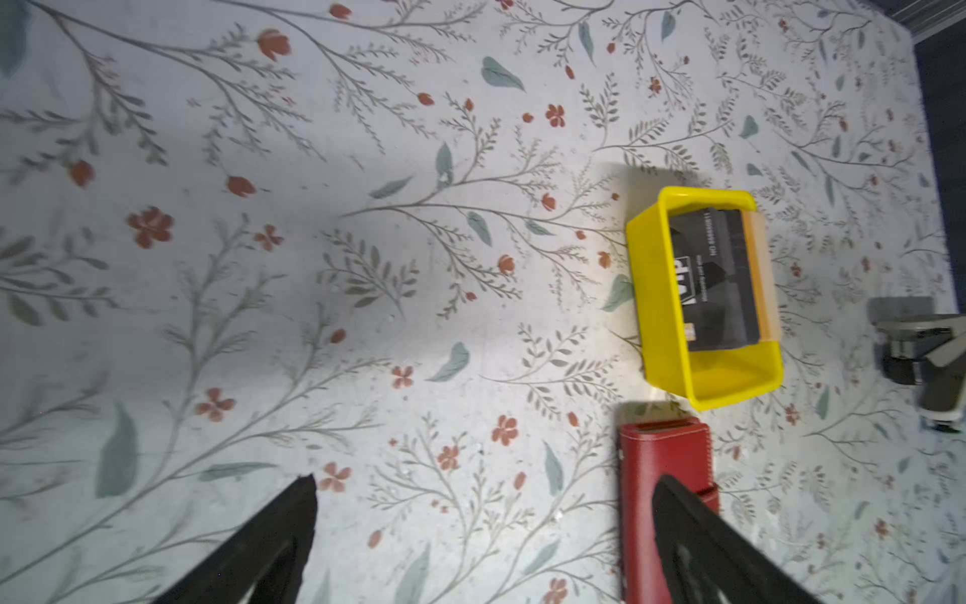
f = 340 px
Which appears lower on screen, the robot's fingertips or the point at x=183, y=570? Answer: the point at x=183, y=570
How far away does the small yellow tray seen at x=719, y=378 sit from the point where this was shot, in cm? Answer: 23.1
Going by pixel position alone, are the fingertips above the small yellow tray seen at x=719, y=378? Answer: no
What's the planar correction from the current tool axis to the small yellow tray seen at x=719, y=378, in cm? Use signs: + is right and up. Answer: [16.3, -6.0]
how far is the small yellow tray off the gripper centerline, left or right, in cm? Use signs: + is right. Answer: 16.3
